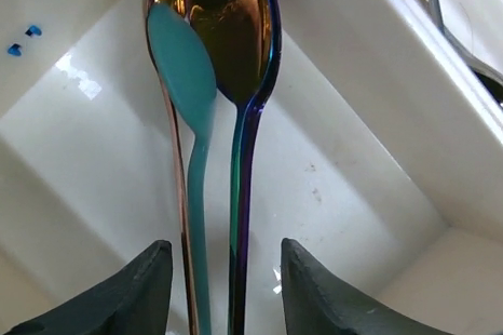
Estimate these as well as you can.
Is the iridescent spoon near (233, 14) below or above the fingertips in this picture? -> Above.
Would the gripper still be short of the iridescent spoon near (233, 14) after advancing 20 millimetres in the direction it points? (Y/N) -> Y.
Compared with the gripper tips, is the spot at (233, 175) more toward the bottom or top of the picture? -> Top.
